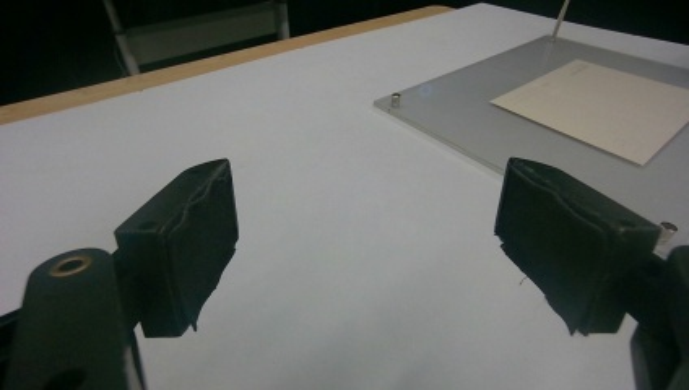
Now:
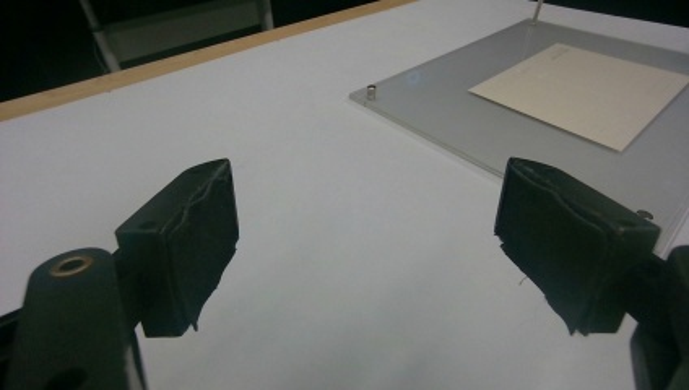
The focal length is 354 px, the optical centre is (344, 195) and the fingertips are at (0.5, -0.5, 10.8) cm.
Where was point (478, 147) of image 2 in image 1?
[500, 155]
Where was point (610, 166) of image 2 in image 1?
[632, 179]
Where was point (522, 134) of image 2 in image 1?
[543, 144]
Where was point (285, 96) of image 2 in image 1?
[309, 101]
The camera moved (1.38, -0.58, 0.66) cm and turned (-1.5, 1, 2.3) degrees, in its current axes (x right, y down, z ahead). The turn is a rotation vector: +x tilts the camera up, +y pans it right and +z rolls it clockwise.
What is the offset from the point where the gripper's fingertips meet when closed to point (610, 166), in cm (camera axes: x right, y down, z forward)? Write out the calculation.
In image 1: (632, 179)
Lens distortion: small, but the shift is too small to rely on once the turn is undone
Depth by eye: about 25.1 cm
Right of the camera = (x - centre x) * depth / focal length = (610 - 344) * 25.1 / 354 = 18.9 cm
Down from the camera = (y - centre y) * depth / focal length = (166 - 195) * 25.1 / 354 = -2.1 cm
Offset = (right, down, depth) - fingertips = (18.9, -2.1, 25.1) - (0.5, -0.5, 10.8) = (18.4, -1.6, 14.3) cm
If I closed now, would that point be between the fingertips? no
